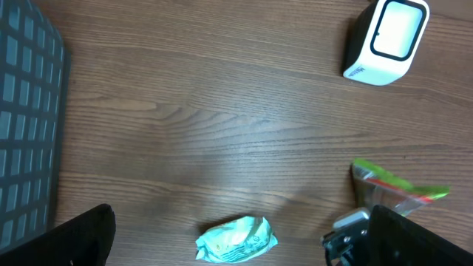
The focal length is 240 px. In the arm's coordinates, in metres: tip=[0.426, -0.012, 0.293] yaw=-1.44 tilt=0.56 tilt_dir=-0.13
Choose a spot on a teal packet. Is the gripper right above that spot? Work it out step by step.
Teal packet: pixel (239, 240)
Spot straight below the gripper: (207, 169)
Offset right in the image: about 0.046 m
Offset up in the image: about -0.101 m
Image right, in the arm's axes = (cos(yaw), sin(yaw)) = (cos(-1.44), sin(-1.44)) = (0.130, -0.991)
Image up, in the arm's axes = (-sin(yaw), cos(yaw)) = (0.991, 0.130)
Move = offset right * image right + offset up * image up = 0.046 * (0.130, -0.991) + (-0.101) * (0.991, 0.130) = (-0.094, -0.059) m
New position = tip + move = (0.426, -0.012) + (-0.094, -0.059) = (0.332, -0.071) m
Length of the move = sqrt((-0.094)^2 + (-0.059)^2) = 0.111 m
Lined up (within 0.02 m)? 0.111 >= 0.02, so no
